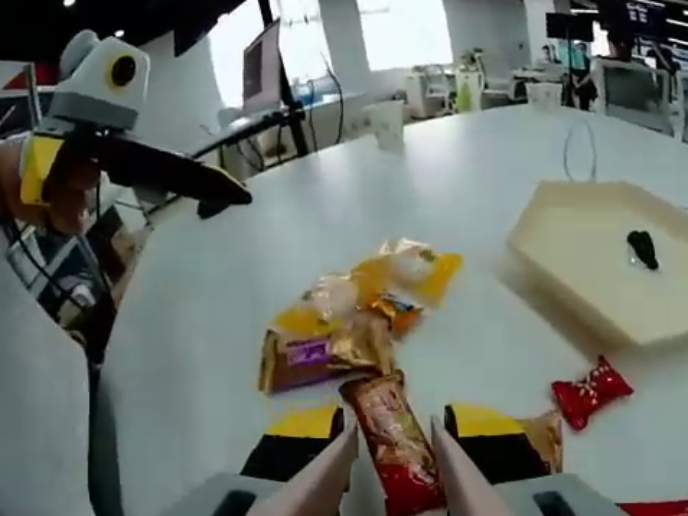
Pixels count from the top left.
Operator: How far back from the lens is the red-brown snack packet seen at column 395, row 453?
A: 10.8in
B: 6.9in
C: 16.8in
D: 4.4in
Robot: D
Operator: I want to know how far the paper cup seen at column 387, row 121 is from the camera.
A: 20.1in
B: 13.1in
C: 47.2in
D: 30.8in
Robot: A
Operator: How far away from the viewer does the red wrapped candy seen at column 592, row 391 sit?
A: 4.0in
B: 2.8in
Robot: A
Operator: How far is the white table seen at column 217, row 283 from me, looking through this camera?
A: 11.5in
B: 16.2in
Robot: A
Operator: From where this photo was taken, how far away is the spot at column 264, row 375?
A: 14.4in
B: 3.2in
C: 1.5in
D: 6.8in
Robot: D
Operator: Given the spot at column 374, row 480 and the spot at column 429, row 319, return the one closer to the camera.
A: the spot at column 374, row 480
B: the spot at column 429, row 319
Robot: A
